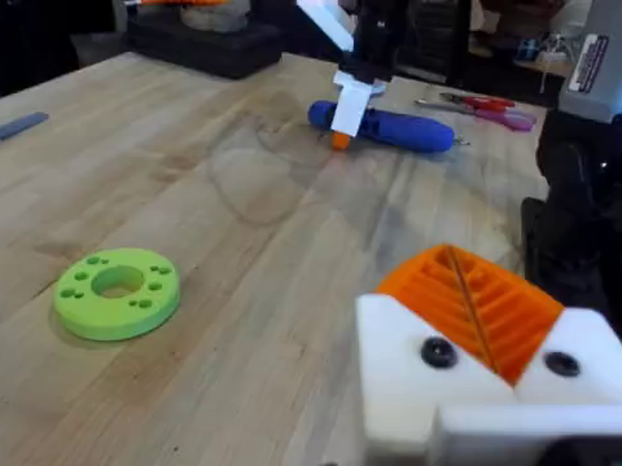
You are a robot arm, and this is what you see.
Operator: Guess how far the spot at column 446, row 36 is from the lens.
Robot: ~161.0 centimetres
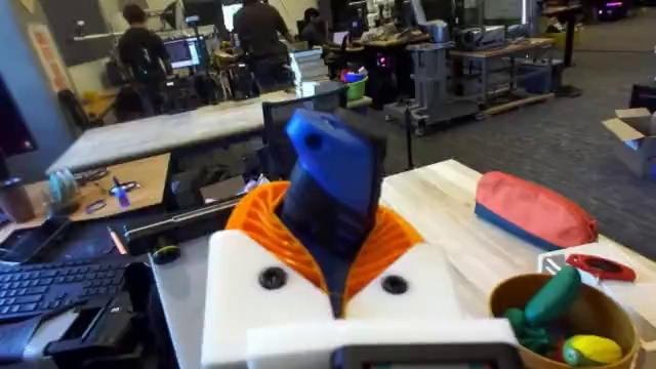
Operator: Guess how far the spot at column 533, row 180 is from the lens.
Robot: ~272.0 centimetres
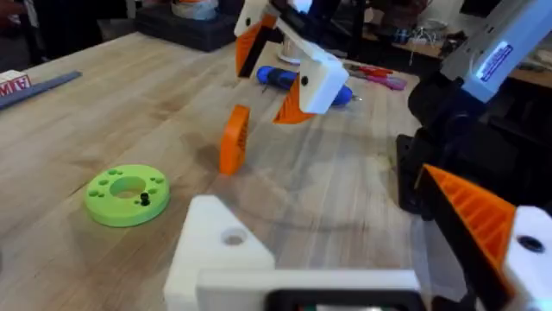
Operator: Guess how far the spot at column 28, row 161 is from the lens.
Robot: ~39.5 centimetres
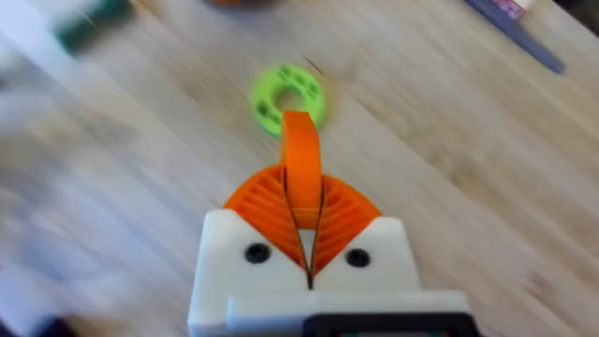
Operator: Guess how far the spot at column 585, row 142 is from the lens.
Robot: ~45.4 centimetres
